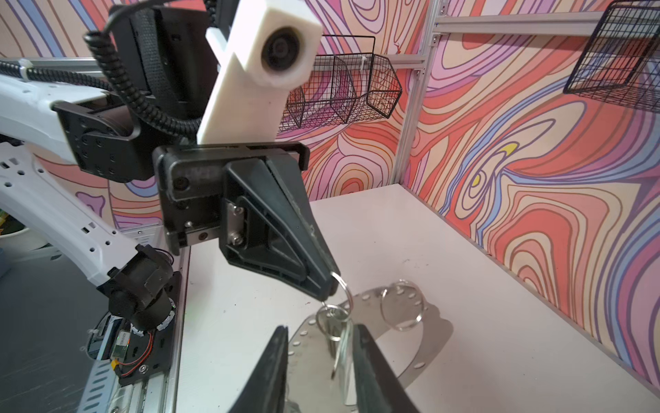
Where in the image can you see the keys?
[339,347]

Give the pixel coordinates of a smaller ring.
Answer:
(332, 322)

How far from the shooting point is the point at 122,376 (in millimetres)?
355

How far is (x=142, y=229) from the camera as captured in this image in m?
0.64

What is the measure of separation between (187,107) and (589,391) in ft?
2.17

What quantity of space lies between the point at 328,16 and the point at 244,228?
24.21 inches

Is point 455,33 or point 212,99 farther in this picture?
point 455,33

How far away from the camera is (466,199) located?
66.2 centimetres

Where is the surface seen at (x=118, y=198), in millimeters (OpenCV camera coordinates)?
(-509, -18, 592)

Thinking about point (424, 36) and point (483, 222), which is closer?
point (483, 222)

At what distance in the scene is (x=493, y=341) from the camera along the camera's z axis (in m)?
0.42

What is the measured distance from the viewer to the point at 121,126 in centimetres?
19.5

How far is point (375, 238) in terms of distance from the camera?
0.63 m

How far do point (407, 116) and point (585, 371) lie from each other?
2.249ft

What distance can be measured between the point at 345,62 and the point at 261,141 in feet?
1.83

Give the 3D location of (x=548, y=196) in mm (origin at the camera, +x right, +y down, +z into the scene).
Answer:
(491, -19, 488)

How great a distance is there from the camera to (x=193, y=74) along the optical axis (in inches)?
6.47

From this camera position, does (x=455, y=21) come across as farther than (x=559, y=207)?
Yes

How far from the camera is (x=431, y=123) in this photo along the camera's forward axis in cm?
73.3
